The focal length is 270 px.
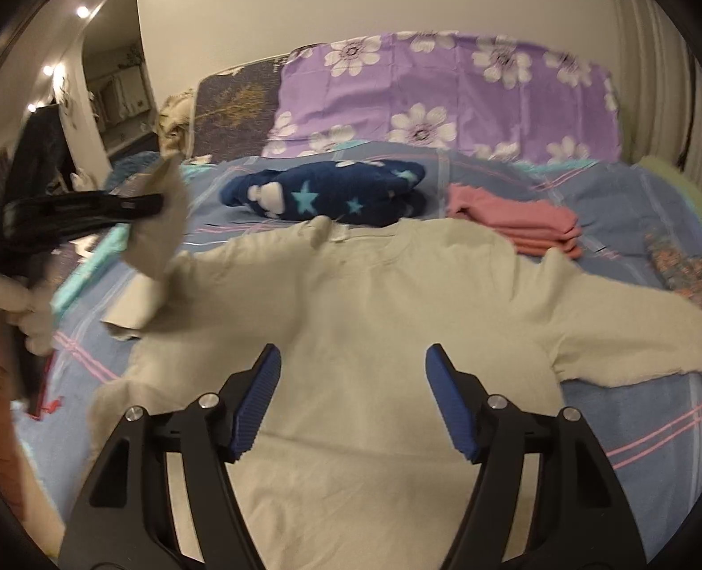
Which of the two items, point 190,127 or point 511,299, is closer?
point 511,299

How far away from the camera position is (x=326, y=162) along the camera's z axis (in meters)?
0.438

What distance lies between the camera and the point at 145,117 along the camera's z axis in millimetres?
2296

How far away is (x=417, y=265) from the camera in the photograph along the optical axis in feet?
0.986

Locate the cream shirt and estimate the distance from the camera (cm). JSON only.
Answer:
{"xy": [373, 307], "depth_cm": 26.8}

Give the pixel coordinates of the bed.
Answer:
(640,409)

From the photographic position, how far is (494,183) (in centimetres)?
53.8

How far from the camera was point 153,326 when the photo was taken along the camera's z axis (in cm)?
28.0

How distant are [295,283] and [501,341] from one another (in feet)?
0.709

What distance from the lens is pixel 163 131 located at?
1017mm

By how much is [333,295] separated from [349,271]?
3.8cm

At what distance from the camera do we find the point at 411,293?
0.896 feet

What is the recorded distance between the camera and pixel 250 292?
1.001 feet

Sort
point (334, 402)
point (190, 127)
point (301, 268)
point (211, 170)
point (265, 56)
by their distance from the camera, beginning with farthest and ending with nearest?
point (190, 127) → point (265, 56) → point (211, 170) → point (301, 268) → point (334, 402)

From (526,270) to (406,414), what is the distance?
20.9cm

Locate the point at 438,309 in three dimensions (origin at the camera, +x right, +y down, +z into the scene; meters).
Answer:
(0.084, 0.023, 0.253)

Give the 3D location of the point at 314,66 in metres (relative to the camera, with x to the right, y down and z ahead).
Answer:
(-0.151, -0.893, 0.851)

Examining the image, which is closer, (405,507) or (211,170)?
(405,507)

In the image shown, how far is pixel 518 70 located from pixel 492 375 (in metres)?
1.088
